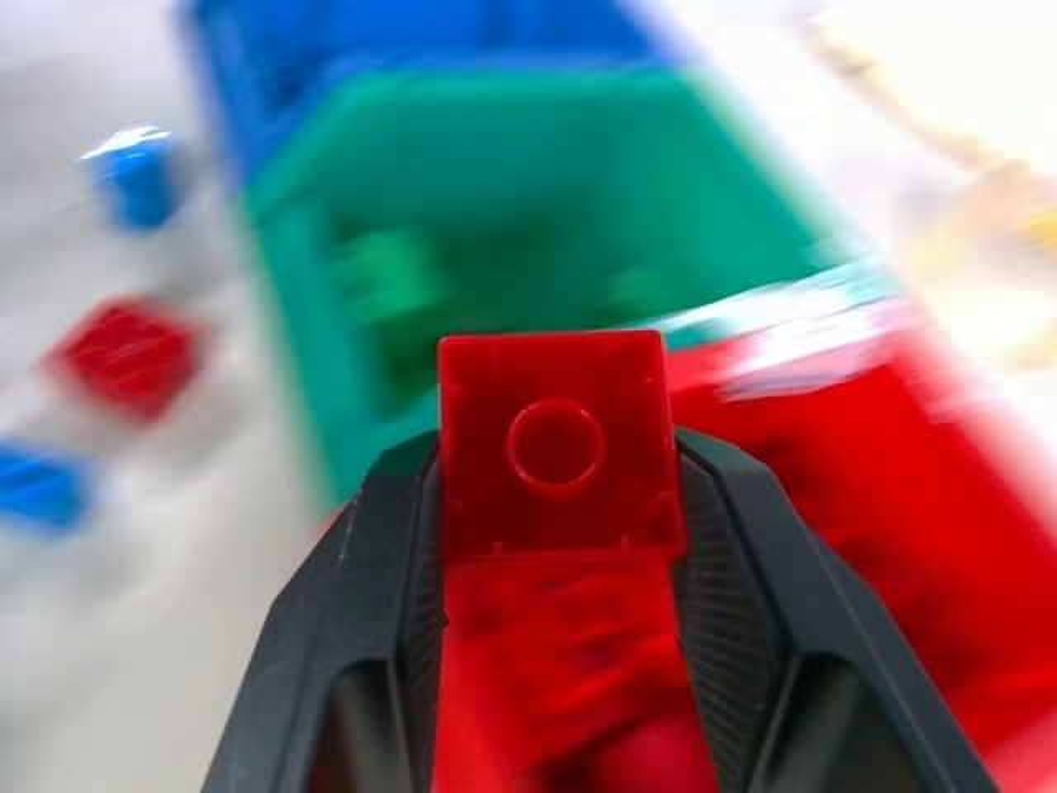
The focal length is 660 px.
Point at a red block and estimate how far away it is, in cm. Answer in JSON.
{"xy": [129, 356], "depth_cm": 20.7}
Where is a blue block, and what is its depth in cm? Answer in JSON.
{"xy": [42, 483], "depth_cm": 18.0}
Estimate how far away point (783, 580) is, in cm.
6.3
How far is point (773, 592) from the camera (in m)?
0.062
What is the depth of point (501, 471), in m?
0.086
